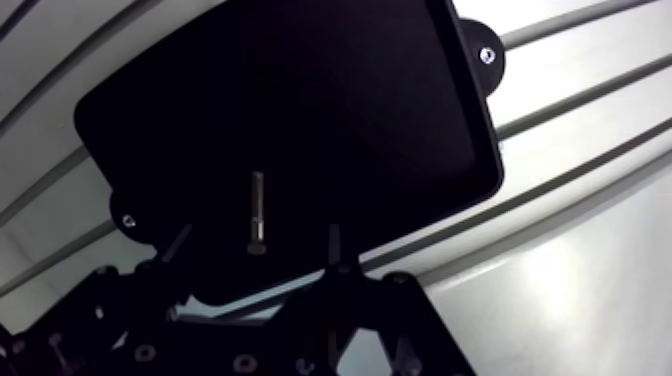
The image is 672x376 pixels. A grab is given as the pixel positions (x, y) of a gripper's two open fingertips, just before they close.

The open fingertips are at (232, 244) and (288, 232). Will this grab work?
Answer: Yes

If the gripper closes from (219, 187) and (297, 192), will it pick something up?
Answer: No

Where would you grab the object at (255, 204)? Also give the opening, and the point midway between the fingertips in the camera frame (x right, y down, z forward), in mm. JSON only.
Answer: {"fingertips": [[226, 234], [290, 237]], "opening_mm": 36, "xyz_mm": [-42, 21, 215]}

